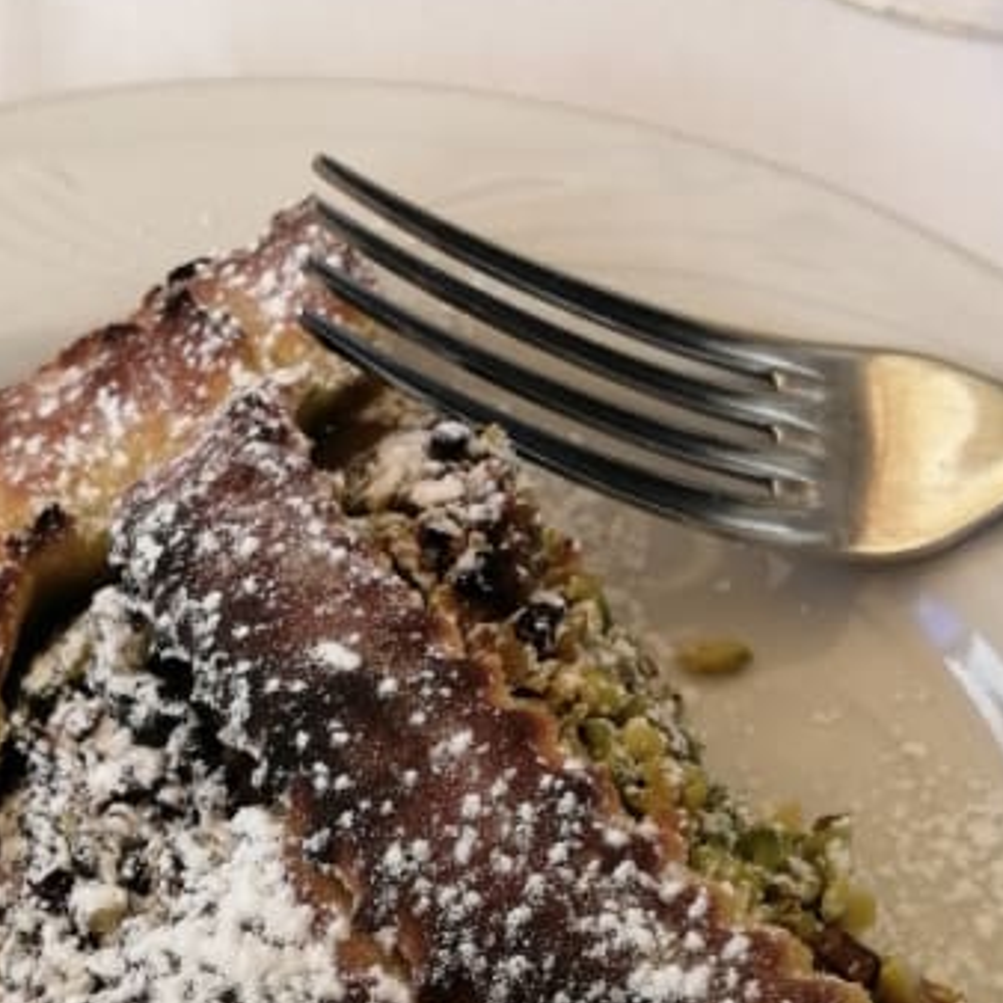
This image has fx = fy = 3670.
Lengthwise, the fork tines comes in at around five centimetres.
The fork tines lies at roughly thirty-four centimetres from the camera.
